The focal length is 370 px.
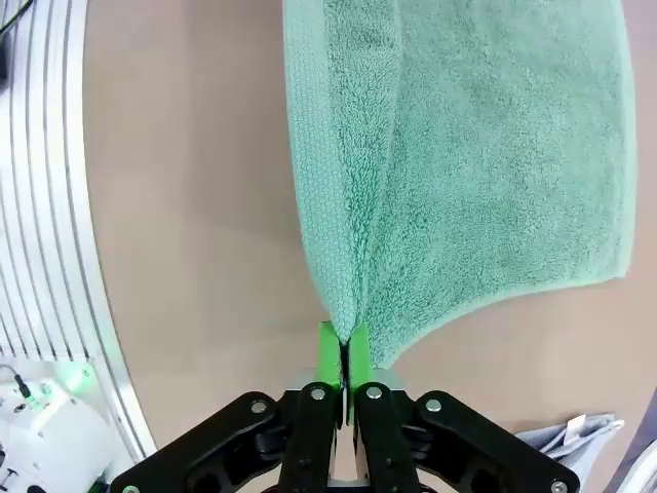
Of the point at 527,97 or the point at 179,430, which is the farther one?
the point at 179,430

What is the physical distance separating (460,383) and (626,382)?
0.249 m

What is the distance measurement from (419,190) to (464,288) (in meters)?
0.078

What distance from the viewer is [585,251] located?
0.851 feet

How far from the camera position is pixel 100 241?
22.7 centimetres

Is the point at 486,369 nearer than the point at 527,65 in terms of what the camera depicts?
No

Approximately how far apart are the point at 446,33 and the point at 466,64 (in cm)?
2.4

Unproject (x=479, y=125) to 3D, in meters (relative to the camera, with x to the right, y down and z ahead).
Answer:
(0.098, -0.083, 0.219)

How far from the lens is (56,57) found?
0.295m

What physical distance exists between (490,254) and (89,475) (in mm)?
528

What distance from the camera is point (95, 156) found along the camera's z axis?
21.1 cm

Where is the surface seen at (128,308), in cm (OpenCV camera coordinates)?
(-14.6, 4.1, 24.2)

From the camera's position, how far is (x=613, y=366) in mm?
306

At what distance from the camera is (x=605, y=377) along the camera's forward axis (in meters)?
0.308

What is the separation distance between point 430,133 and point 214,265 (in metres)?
0.164

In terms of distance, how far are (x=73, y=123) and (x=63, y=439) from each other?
374 millimetres

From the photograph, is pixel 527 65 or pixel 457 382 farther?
pixel 457 382

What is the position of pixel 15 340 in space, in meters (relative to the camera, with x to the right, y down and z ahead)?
(-0.441, 0.123, 0.377)

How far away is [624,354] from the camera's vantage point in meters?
0.304

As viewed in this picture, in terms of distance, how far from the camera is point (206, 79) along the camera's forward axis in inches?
8.16

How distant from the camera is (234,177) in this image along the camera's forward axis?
226mm
